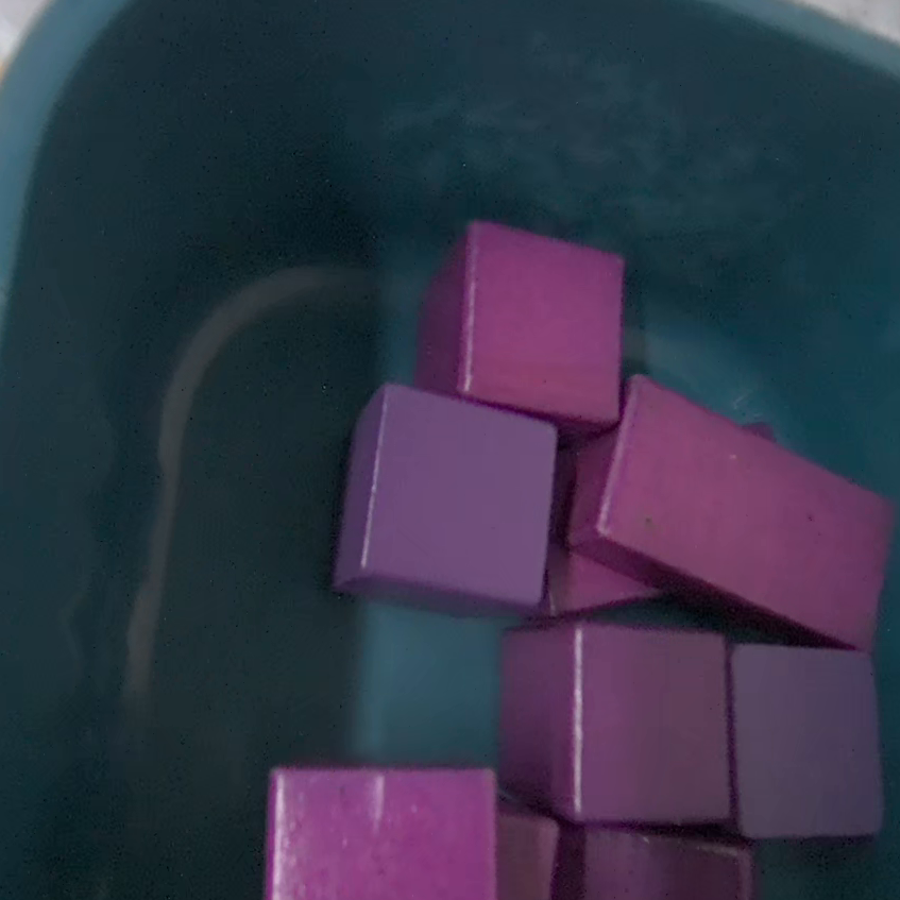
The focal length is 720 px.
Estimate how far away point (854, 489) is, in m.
0.134
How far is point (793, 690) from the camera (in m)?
0.124
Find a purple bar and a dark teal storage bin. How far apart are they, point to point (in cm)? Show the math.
Purple bar: at (706, 510), depth ≈ 12.5 cm
Dark teal storage bin: at (287, 89), depth ≈ 9.9 cm
Offset across the image ≈ 8.7 cm
Depth offset = 12.5 - 9.9 = 2.6 cm
Straight-line distance = √(offset across the image² + depth offset²) = √(8.7² + 2.6²) = 9.1 cm
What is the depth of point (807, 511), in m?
0.131
